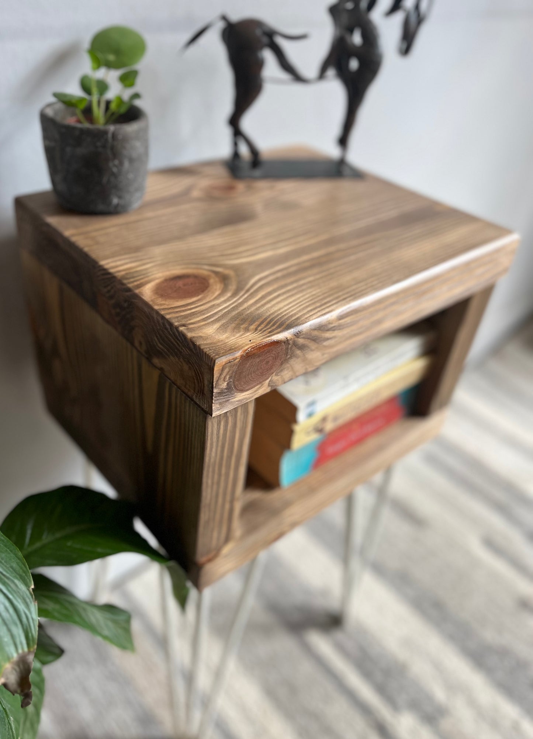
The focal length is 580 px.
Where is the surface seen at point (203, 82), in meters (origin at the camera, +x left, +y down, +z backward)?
(0.08, -0.37, -0.74)

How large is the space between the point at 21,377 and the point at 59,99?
1.30 ft

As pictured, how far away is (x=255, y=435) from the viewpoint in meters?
0.64

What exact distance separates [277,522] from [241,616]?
0.26 meters

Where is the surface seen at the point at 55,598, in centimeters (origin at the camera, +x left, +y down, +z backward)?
(19, 21, -53)

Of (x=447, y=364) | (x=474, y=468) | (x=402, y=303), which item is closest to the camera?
(x=402, y=303)

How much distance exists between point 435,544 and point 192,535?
946mm

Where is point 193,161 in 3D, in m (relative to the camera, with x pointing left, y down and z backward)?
(0.10, -0.29, -0.80)

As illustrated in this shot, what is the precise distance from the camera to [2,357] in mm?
740

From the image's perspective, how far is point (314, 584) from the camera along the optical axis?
1.22m

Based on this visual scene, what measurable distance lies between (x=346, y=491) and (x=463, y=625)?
2.20 ft

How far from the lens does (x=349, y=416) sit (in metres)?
0.65

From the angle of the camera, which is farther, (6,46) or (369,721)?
(369,721)

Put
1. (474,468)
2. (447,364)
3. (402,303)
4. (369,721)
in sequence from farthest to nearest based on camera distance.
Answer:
(474,468) > (369,721) > (447,364) > (402,303)

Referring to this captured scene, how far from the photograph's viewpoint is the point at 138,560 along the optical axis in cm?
120

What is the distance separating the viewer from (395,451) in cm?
74

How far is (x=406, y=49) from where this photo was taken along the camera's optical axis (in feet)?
2.30

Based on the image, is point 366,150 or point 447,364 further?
point 366,150

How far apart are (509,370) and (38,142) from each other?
5.50 feet

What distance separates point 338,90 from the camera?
3.11ft

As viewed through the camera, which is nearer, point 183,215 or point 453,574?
point 183,215

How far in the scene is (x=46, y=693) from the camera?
39.1 inches

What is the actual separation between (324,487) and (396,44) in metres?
0.78
